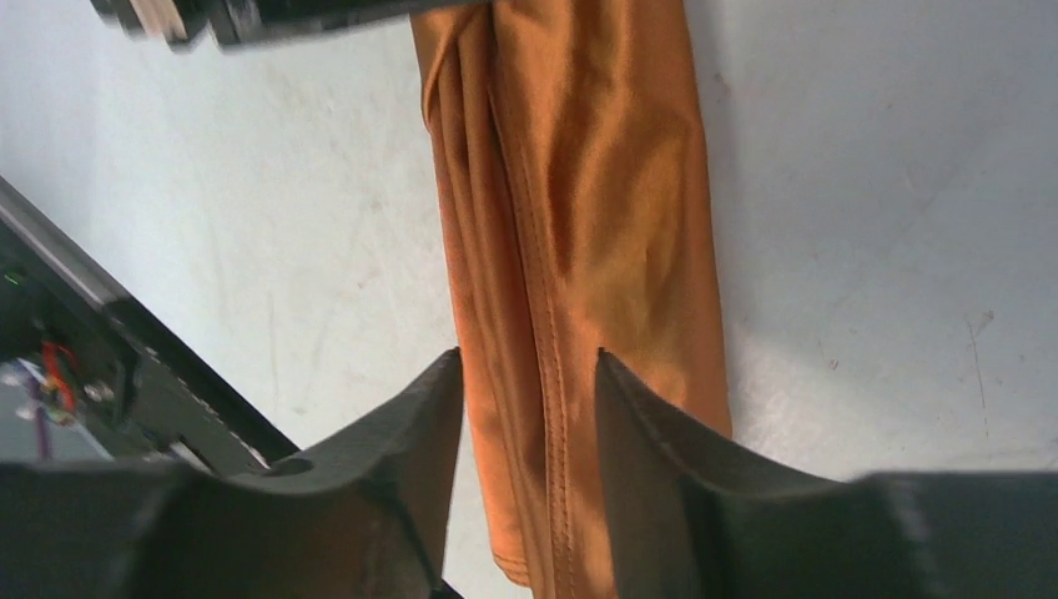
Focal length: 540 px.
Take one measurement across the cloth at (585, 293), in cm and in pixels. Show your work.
Actual size: about 8.7 cm
Edge pixels: (455, 313), (714, 275)
Size in pixels = sqrt((714 - 455)^2 + (313 - 275)^2) = 262 px
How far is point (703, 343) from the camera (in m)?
0.155
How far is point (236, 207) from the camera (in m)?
0.253
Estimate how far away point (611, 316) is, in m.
0.165
